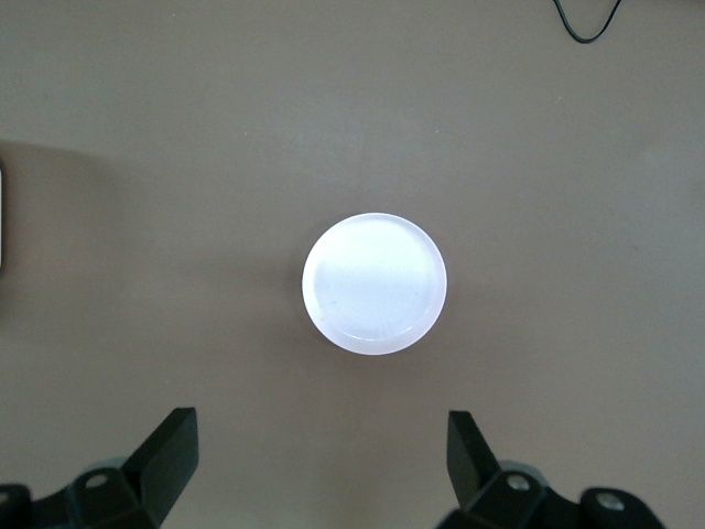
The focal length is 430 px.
The image puts pixel (58, 373) at a depth of 57.7 cm.
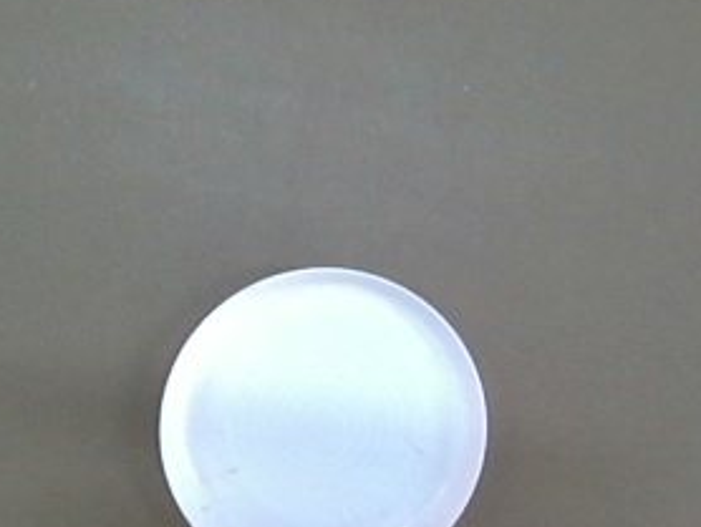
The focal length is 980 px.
The image puts pixel (591, 477) at a depth of 57.6 cm.
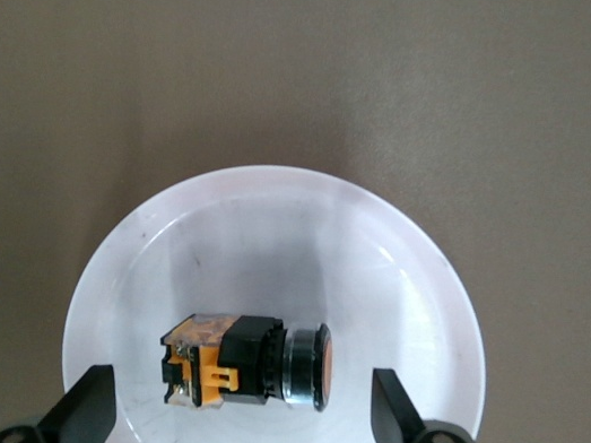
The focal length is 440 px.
The image puts pixel (300, 45) at a depth of 19.3 cm.
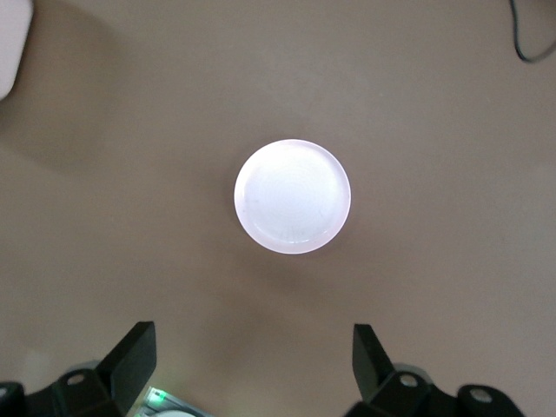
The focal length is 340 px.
The image puts pixel (177, 136) at a depth of 54.6 cm.
